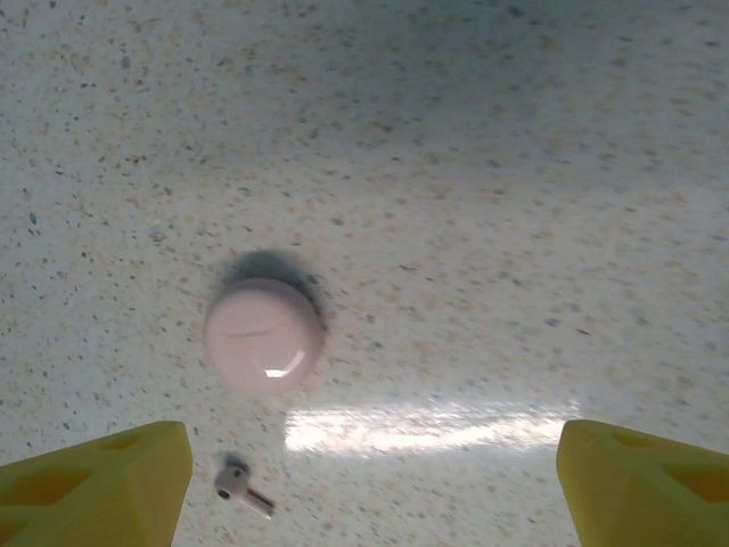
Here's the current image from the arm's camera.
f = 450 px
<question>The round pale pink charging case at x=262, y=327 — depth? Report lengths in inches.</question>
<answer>Roughly 6.9in</answer>
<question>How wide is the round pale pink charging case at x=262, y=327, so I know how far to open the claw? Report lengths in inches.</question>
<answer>Roughly 1.8in</answer>
